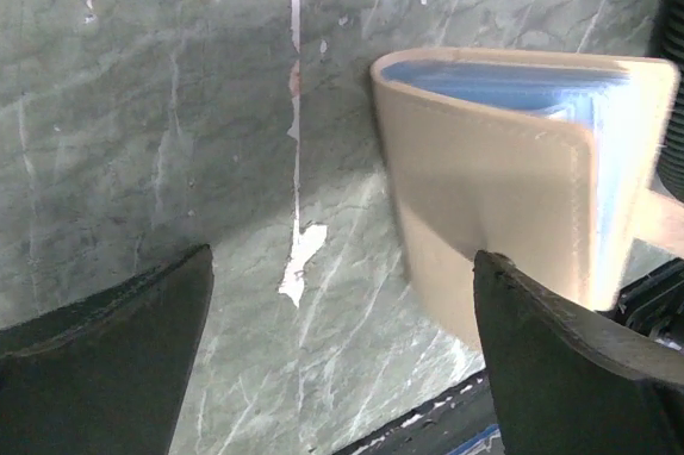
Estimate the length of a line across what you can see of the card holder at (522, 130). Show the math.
True span ≈ 8.3 cm
Opposite edges: (395, 209), (659, 147)
Apparent span = √((659 - 395)² + (209 - 147)²) = 271 px
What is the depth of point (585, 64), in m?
0.14
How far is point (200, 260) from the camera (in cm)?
14.0
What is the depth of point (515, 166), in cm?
12.8
